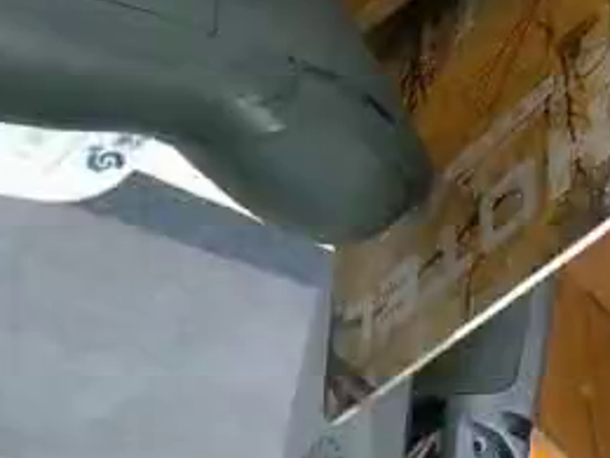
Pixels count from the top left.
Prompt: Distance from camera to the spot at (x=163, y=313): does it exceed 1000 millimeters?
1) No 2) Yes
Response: 2

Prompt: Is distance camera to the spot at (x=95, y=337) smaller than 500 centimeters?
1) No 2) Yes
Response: 2

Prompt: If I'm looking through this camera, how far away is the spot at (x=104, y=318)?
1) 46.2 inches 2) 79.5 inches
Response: 2

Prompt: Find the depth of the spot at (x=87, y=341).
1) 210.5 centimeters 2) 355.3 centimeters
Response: 1

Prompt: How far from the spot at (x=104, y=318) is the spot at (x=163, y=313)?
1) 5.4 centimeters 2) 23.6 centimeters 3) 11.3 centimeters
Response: 3

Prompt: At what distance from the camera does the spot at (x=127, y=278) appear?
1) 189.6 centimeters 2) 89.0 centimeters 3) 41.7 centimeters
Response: 1

